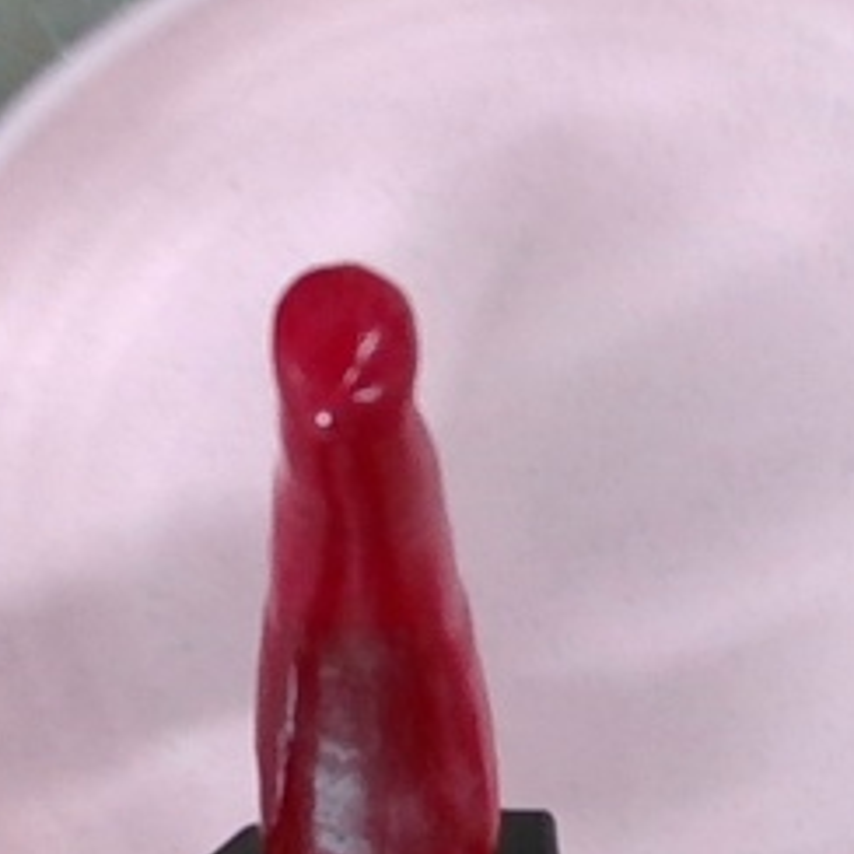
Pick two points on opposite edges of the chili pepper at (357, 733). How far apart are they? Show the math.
Real span: about 2.4 cm
Edge pixels: (257, 733), (491, 733)
Span in pixels = 491 - 257 = 234 px
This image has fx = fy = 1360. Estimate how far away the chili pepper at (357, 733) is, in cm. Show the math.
Distance from the camera = focal length * real span / span in pixels = 1360 * 2.4 / 234 = 13.9 cm
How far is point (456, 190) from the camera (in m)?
0.182
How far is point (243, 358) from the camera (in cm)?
18.7
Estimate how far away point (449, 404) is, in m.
0.191
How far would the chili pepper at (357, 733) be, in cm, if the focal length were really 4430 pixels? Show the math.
Distance from the camera = focal length * real span / span in pixels = 4430 * 2.4 / 234 = 45.4 cm
